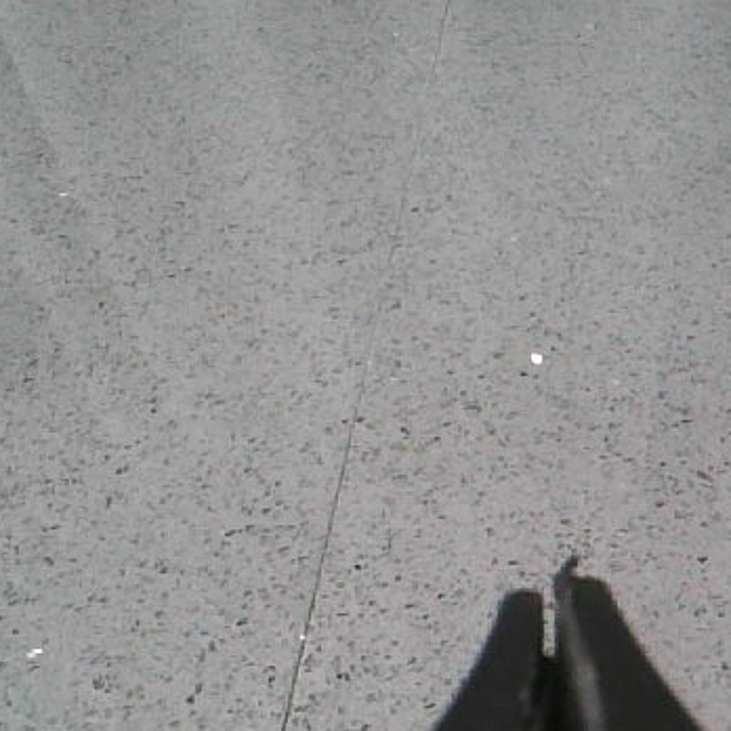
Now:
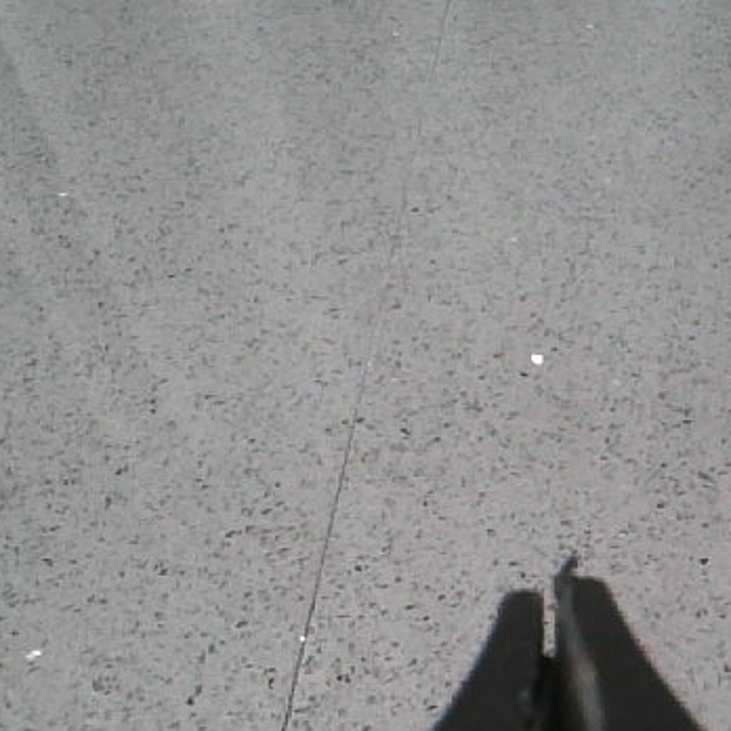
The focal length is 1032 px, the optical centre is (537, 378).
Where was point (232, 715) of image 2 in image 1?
[232, 713]
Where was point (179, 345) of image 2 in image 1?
[180, 345]
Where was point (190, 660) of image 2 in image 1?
[190, 659]
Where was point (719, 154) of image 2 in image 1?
[718, 154]
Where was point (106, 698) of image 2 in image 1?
[106, 696]
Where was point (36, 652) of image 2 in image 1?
[37, 650]
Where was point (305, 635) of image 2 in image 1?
[305, 634]
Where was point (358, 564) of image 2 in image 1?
[357, 562]
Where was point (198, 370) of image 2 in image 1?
[198, 370]
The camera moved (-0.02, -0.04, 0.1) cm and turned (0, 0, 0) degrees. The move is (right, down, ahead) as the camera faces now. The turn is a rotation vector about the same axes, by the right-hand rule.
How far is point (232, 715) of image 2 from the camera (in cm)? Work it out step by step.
Same point in image 1: (232, 713)
Lens distortion: small
With the camera's turn undone = (232, 713) rotated by (0, 0, 0) degrees = (232, 713)
Shift in y = 713 − 715 = -2 px, too small to triangulate
Depth ≈ 29.0 cm
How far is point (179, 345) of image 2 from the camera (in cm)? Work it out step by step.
Same point in image 1: (180, 345)
Lens distortion: small
With the camera's turn undone = (180, 345) rotated by (0, 0, 0) degrees = (180, 345)
Shift in x = 180 − 179 = 1 px, too small to triangulate
Depth ≈ 39.4 cm
